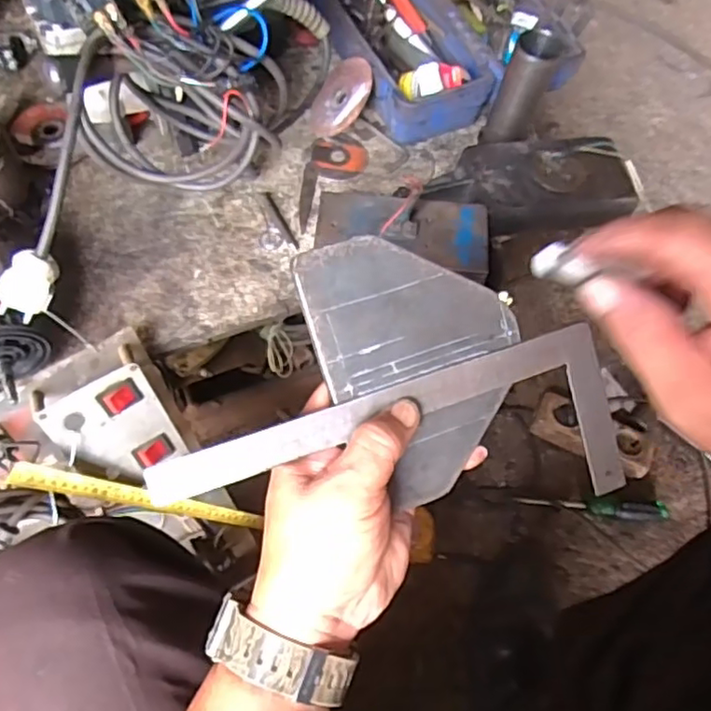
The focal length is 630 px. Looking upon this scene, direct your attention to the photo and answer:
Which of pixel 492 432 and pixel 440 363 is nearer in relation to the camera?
pixel 440 363

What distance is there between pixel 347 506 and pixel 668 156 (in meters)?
1.064

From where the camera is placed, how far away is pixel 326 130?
0.695 meters

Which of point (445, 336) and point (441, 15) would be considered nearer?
point (445, 336)

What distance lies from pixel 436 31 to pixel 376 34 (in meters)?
0.069

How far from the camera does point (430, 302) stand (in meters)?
0.328

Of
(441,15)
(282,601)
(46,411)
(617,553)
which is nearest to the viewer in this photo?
(282,601)

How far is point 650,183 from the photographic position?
1.094m

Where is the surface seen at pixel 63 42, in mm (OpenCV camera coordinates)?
(-243, -260, 523)

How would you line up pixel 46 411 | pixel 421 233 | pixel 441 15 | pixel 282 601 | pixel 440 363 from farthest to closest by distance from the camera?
pixel 441 15
pixel 421 233
pixel 46 411
pixel 440 363
pixel 282 601

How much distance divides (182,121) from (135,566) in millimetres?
439

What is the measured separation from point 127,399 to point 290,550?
28.6 centimetres

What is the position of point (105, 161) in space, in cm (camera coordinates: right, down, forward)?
(-20.7, -16.1, 52.3)

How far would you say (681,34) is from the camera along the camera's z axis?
131.3 cm

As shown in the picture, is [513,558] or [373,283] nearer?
[373,283]

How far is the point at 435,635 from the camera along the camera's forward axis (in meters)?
0.745

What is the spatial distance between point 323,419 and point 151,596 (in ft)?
0.473

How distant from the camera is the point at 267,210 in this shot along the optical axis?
2.141 feet

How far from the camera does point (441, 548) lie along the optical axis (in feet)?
2.624

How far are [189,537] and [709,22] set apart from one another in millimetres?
1447

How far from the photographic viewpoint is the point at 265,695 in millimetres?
284

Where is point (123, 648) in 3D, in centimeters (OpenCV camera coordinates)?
(-12.1, 15.3, 32.8)

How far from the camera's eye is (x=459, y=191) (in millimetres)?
661
